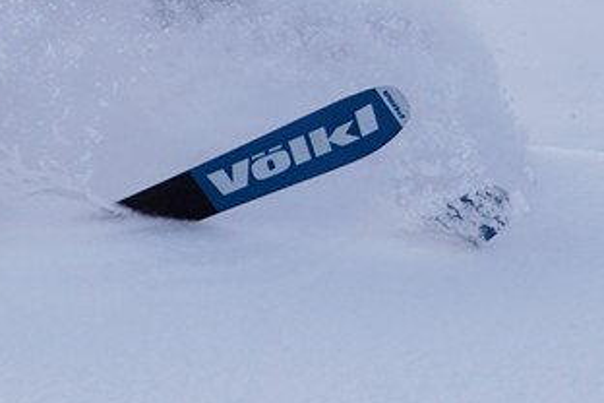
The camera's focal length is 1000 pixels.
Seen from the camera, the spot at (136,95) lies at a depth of 2.73 m.
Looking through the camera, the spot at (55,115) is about 2.72 m away.
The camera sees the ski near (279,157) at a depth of 2.50 m.
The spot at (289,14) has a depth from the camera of 2.68 m.
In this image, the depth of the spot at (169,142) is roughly 2.72 m.
